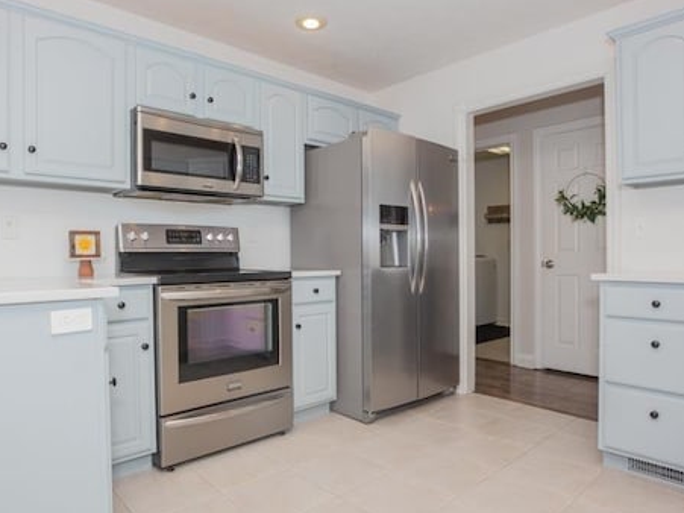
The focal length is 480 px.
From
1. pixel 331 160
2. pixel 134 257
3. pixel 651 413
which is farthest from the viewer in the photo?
pixel 331 160

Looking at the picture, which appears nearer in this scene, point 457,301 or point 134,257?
point 134,257

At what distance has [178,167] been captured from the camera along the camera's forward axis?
8.30 ft

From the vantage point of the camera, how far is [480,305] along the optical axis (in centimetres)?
643

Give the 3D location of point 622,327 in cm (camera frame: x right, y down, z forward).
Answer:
(129, 32, 224)

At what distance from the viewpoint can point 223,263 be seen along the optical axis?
2.98 metres

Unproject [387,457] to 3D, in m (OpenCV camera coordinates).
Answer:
(0.23, 1.01, 2.42)

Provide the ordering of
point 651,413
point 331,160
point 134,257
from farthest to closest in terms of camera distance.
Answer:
point 331,160
point 134,257
point 651,413

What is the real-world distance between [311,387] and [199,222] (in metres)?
1.23

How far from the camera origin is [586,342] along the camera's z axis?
403cm

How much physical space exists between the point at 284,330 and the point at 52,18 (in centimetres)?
188

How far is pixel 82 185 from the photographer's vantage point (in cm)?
230

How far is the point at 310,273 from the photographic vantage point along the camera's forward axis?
287cm

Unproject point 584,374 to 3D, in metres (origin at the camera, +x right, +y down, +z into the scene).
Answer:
(2.02, 0.98, 4.05)

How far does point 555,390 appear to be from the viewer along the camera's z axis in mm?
3634

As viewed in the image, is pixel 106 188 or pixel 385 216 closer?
pixel 106 188

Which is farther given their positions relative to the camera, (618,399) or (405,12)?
(405,12)

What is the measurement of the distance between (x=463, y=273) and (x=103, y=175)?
2439mm

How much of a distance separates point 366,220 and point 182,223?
111 centimetres

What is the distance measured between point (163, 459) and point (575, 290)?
3463 mm

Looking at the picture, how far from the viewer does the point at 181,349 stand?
7.51 feet

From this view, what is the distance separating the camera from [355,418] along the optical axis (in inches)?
116

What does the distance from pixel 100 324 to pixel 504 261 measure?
5.96 meters
